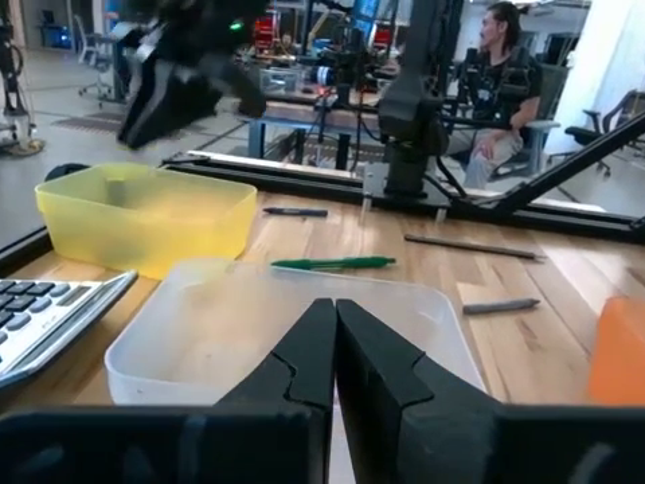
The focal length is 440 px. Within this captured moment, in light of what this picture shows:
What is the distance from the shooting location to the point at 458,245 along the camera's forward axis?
1.798 feet

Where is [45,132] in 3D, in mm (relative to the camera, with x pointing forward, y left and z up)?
(4214, 2787, 1101)

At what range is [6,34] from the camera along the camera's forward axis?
3435mm

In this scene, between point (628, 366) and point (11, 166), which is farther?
point (11, 166)

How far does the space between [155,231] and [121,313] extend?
0.272ft

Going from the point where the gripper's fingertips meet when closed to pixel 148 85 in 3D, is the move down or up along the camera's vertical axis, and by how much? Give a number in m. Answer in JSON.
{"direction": "up", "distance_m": 0.139}

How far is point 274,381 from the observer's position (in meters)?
0.064

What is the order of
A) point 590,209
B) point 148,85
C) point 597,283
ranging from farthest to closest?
1. point 590,209
2. point 597,283
3. point 148,85

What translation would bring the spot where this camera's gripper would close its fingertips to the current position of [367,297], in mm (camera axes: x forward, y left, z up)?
(199, -27, -19)

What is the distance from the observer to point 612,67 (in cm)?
420.4

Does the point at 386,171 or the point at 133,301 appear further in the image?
the point at 386,171

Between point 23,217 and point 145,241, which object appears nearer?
point 145,241

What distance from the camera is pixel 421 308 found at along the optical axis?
0.983 ft

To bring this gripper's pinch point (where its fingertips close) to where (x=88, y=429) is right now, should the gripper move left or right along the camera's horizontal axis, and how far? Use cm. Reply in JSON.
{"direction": "left", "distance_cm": 2.3}

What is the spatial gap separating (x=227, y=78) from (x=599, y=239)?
0.558 metres

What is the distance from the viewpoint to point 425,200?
635mm

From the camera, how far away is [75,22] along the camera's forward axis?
5.058 meters

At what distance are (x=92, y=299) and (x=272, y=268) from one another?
0.445 ft

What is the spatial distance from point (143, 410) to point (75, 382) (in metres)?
0.288

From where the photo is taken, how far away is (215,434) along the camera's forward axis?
0.110 feet

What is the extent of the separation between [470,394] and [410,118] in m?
0.571

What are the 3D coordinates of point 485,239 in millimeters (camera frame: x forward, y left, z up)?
(578, -212, 3)

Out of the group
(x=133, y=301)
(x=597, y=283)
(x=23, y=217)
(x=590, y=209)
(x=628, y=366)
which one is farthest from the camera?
(x=23, y=217)

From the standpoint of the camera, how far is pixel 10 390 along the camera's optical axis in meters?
0.256

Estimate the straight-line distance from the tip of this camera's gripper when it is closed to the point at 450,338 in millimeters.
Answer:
178

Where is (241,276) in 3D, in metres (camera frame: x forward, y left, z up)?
(0.311, 0.059, -0.025)

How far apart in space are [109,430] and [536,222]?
68.3cm
